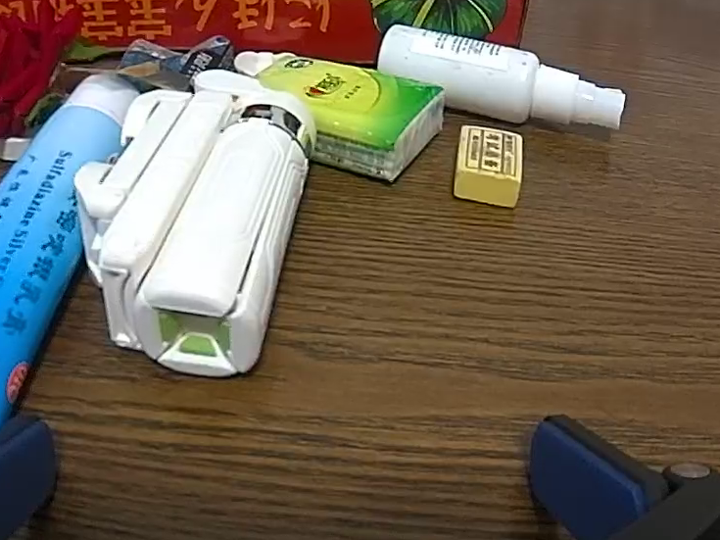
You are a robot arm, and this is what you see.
the yellow eraser aperture needed: 21 mm
